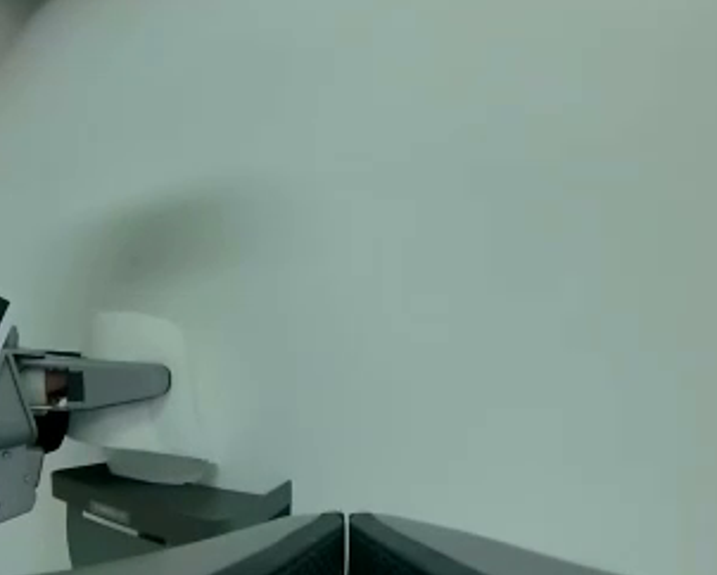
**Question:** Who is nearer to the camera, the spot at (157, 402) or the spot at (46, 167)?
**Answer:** the spot at (157, 402)

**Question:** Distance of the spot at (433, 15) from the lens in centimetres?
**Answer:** 36.1 centimetres

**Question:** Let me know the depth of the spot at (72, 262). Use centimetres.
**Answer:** 38.2 centimetres

